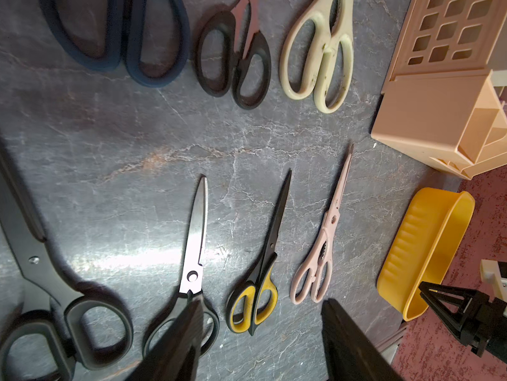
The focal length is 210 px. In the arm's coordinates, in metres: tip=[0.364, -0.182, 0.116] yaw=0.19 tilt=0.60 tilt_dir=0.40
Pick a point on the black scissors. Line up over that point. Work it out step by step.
Black scissors: at (225, 21)
Spot straight below the gripper: (194, 218)
Gap right in the picture ≈ 0.034 m
Gap up in the picture ≈ 0.130 m
Picture right, in the arm's axes = (cos(yaw), sin(yaw)) = (cos(0.19), sin(0.19)) = (0.982, 0.189)
Picture up, in the arm's axes = (-sin(yaw), cos(yaw)) = (-0.189, 0.982)
Move = gap right * picture right + gap up * picture up = 0.034 * (0.982, 0.189) + 0.130 * (-0.189, 0.982) = (0.009, 0.134) m
Goal = tip + move = (0.364, -0.182) + (0.009, 0.134) = (0.373, -0.048) m
Distance to move = sqrt(0.009^2 + 0.134^2) = 0.134 m
Lined up to begin with (within 0.02 m)? 0.134 >= 0.02, so no
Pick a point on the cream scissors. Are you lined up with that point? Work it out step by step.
Cream scissors: at (318, 70)
Spot straight below the gripper: (194, 218)
Gap right in the picture ≈ 0.126 m
Gap up in the picture ≈ 0.108 m
Picture right, in the arm's axes = (cos(yaw), sin(yaw)) = (cos(0.19), sin(0.19)) = (0.982, 0.189)
Picture up, in the arm's axes = (-sin(yaw), cos(yaw)) = (-0.189, 0.982)
Move = gap right * picture right + gap up * picture up = 0.126 * (0.982, 0.189) + 0.108 * (-0.189, 0.982) = (0.103, 0.130) m
Goal = tip + move = (0.364, -0.182) + (0.103, 0.130) = (0.467, -0.052) m
Distance to move = sqrt(0.103^2 + 0.130^2) = 0.166 m
Lined up (within 0.02 m)? 0.166 >= 0.02, so no
